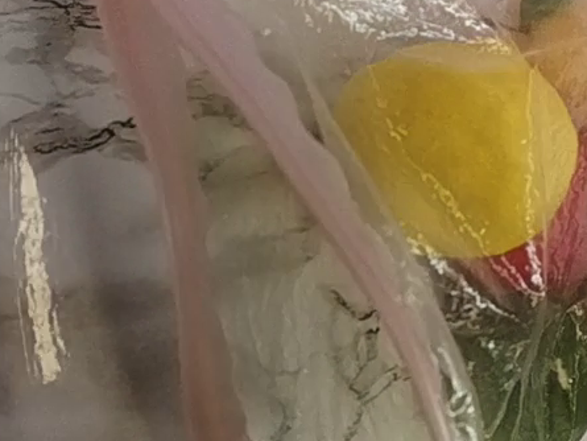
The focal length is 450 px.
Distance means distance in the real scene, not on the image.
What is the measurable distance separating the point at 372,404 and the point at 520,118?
4.47 inches

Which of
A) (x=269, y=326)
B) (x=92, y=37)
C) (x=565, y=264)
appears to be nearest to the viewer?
(x=92, y=37)

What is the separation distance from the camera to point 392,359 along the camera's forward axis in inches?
6.52

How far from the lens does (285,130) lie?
143mm

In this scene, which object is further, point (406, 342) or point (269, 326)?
point (406, 342)

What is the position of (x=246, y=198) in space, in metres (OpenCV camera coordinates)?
(-0.014, -0.006, 0.131)

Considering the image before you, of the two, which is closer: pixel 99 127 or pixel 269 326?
pixel 99 127

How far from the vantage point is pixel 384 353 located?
0.163 meters

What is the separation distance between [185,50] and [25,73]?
0.153 feet

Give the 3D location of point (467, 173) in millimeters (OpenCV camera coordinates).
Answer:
(46, -13, 112)

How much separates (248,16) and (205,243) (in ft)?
0.250

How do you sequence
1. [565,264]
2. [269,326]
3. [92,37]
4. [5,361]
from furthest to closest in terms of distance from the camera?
1. [565,264]
2. [269,326]
3. [92,37]
4. [5,361]

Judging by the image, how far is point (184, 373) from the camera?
0.370ft

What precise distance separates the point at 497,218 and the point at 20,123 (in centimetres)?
12.6

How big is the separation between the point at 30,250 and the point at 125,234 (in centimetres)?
2.5

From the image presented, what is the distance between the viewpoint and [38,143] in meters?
0.095

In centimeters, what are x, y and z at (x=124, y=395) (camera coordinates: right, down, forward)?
(-4.3, 4.4, 10.2)

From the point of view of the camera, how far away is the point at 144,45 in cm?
11.5

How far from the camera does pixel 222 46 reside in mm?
131

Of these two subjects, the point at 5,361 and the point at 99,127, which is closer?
the point at 5,361

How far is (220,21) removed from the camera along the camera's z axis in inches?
5.15

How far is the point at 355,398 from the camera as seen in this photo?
0.151 metres

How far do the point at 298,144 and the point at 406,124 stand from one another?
1.64 inches
